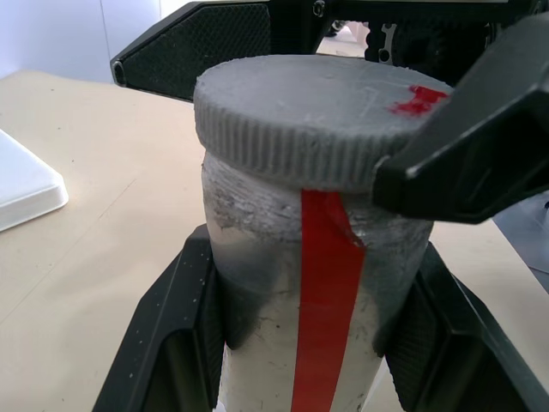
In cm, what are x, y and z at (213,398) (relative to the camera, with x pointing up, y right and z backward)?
(-3.9, -1.2, -6.9)

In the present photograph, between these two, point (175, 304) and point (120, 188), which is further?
point (120, 188)

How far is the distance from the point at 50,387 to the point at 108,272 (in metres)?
0.087

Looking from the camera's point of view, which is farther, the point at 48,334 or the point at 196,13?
the point at 48,334

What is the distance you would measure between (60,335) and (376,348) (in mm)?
214

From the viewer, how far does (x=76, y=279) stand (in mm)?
247

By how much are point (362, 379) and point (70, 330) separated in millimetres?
205

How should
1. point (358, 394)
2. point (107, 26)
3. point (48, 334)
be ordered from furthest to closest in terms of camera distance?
point (107, 26)
point (48, 334)
point (358, 394)

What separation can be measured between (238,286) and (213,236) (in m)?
0.010

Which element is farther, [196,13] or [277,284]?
[196,13]

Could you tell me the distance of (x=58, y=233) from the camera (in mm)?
285

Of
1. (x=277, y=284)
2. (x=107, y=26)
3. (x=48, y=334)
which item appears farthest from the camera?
(x=107, y=26)

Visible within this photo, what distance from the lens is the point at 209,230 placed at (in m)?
0.065

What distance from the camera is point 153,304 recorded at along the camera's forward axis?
0.061 m

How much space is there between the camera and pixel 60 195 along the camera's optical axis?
11.89 inches

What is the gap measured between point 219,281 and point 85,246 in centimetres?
25.1

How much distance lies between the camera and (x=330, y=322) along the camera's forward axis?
0.060 metres

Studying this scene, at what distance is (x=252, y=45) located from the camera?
9.1 centimetres

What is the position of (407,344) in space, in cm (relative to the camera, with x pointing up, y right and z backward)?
(-2.7, 2.6, -6.7)

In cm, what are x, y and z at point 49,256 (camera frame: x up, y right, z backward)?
(-3.9, -17.7, -26.4)

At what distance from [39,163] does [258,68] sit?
1.134 ft

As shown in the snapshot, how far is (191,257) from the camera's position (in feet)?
0.228

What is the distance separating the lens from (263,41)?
0.303 feet
